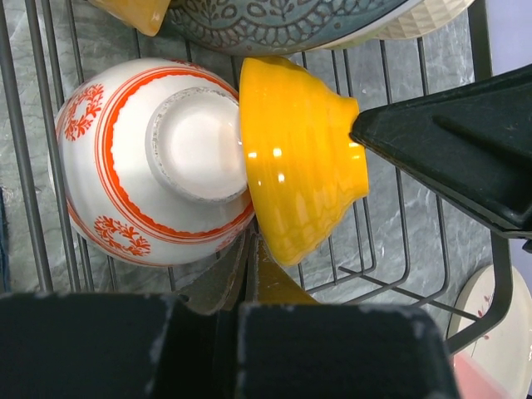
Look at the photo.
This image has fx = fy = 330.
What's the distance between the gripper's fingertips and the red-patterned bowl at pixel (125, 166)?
6.2 centimetres
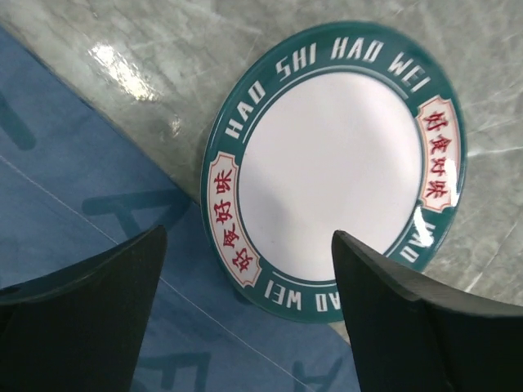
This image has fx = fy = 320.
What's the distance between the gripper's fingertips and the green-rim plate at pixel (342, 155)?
10.8 centimetres
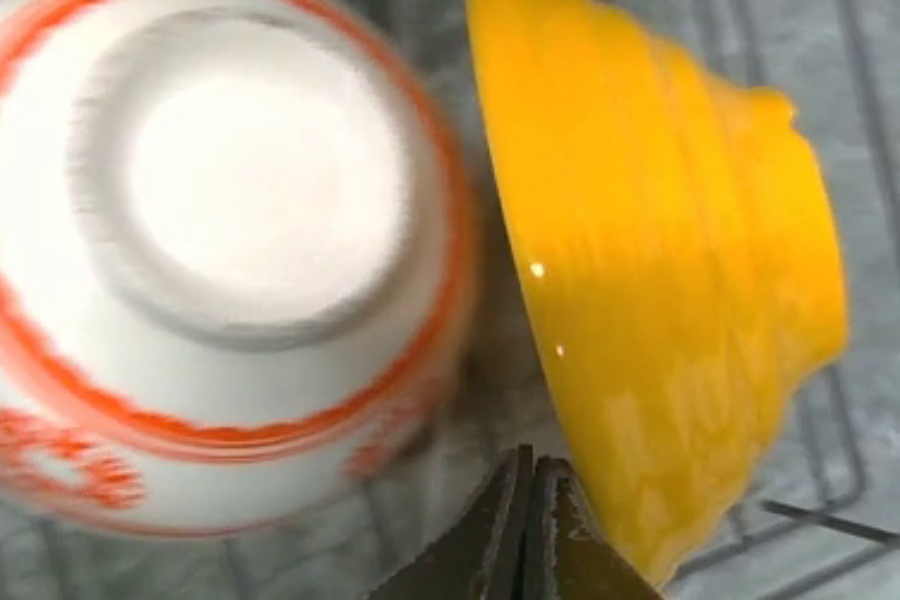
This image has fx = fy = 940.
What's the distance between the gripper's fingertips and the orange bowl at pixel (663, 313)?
3.3 centimetres
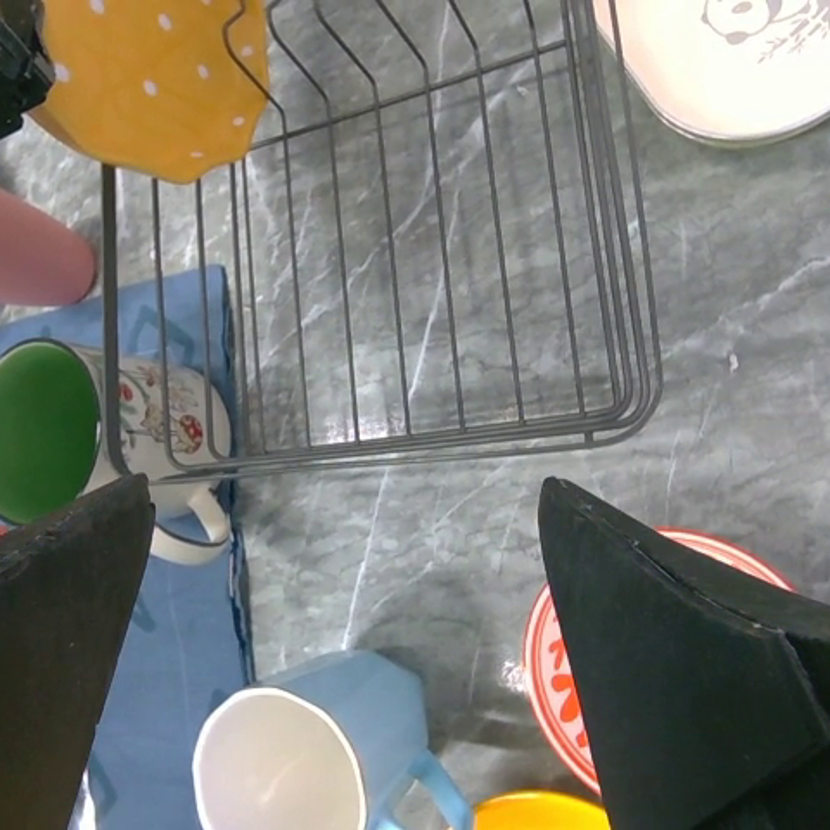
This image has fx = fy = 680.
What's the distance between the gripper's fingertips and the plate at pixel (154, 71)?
26.8 centimetres
